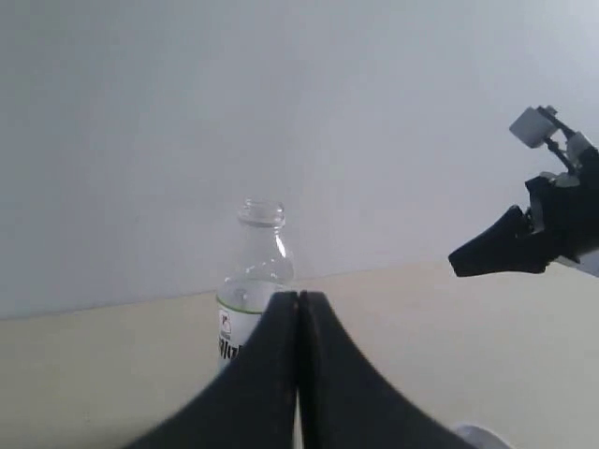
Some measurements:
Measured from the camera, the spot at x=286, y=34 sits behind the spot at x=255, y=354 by 22.2 in.
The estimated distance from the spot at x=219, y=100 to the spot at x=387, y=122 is 11.5 in.
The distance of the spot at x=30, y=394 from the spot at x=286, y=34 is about 20.8 in.
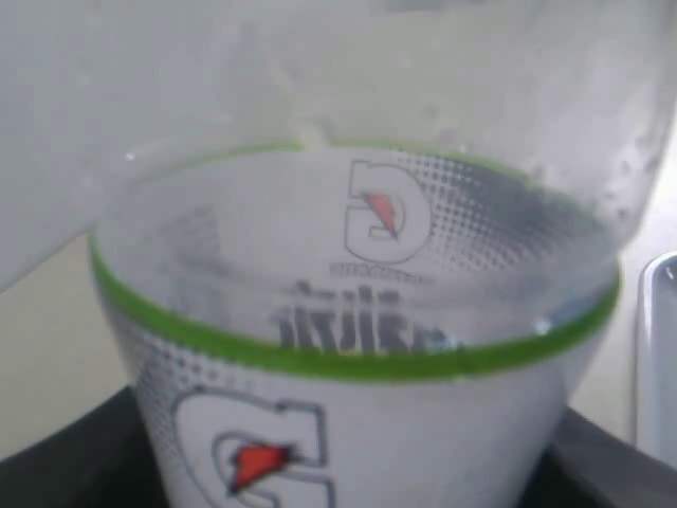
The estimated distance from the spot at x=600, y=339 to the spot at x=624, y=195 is 4.7 in.
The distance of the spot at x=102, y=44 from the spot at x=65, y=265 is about 6.5 in.
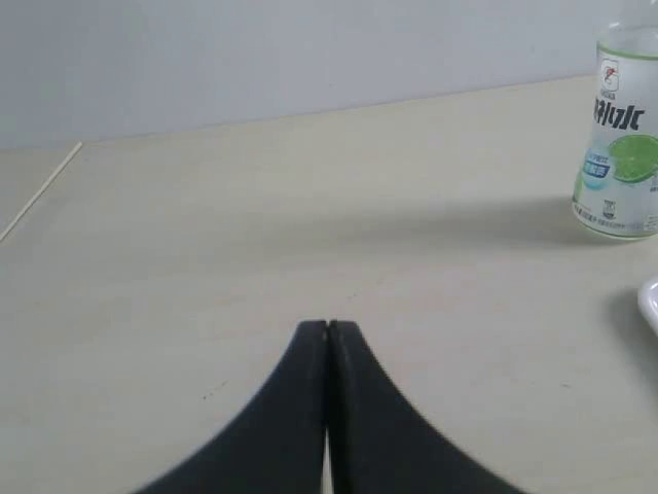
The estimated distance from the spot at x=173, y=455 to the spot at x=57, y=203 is 14.9 in.
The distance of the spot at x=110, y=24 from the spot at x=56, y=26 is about 2.6 in.
